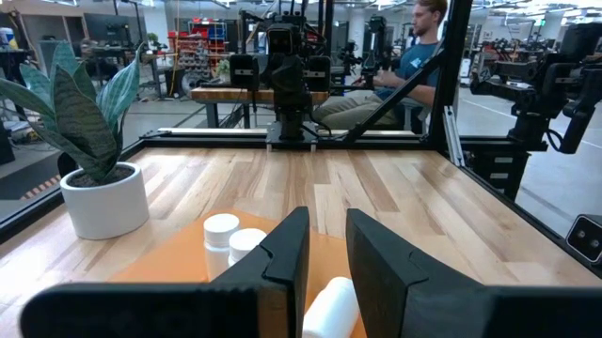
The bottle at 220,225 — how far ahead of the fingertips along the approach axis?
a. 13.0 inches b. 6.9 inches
b. 6.9 inches
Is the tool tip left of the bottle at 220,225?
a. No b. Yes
a. No
